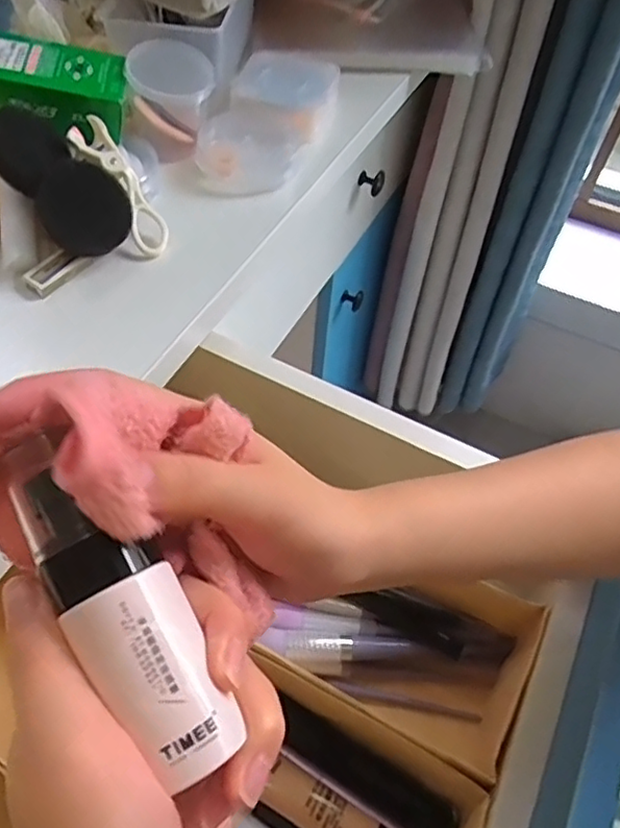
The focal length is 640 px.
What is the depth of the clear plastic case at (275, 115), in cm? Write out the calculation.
Opposite edges: (309, 57), (219, 195)
True size ≈ 13.4 cm
Size in pixels = √((309 - 219)² + (195 - 57)²) = 165 px
Distance = focal length · true size / size in pixels = 640 · 13.4 / 165 = 52.0 cm
